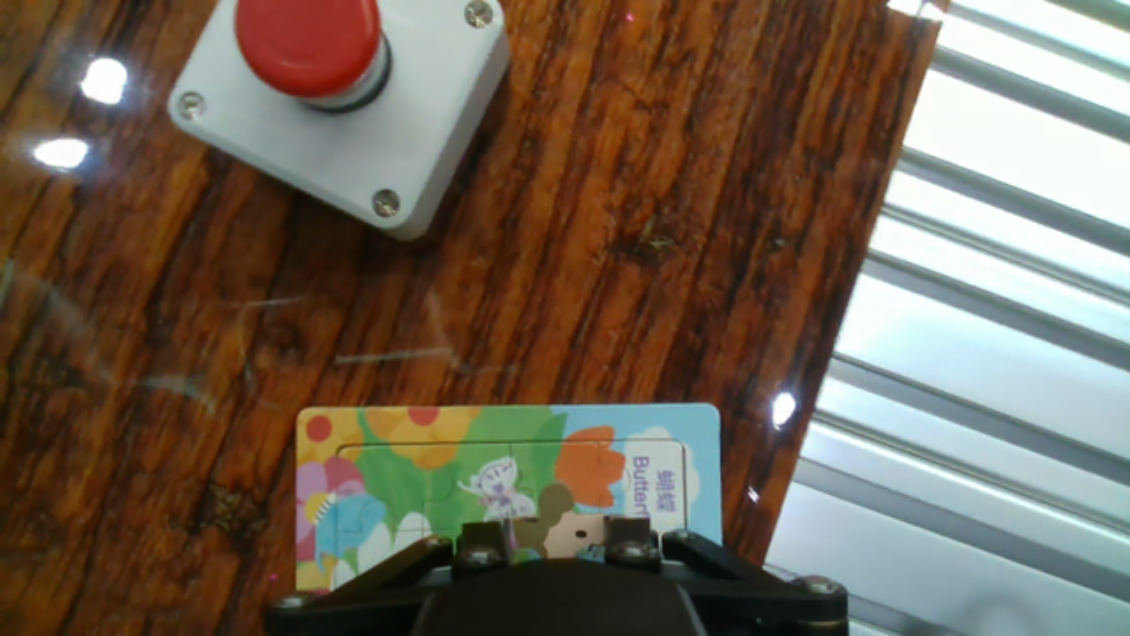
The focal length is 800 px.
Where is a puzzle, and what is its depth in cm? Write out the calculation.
Location: (414, 470)
Edge pixels: (296, 499), (718, 494)
Size in pixels = √((718 − 296)² + (499 − 494)²) = 422 px
Physical size ≈ 14.8 cm
Distance = focal length × physical size ÷ size in pixels = 800 × 14.8 ÷ 422 = 28.1 cm
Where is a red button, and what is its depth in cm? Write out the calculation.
Location: (308, 41)
Edge pixels: (242, 49), (376, 49)
Size in pixels = 376 − 242 = 134 px
Physical size ≈ 3.1 cm
Distance = focal length × physical size ÷ size in pixels = 800 × 3.1 ÷ 134 = 18.5 cm
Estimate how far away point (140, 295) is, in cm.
28.1
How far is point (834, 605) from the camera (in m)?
0.125
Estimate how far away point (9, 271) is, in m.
0.280
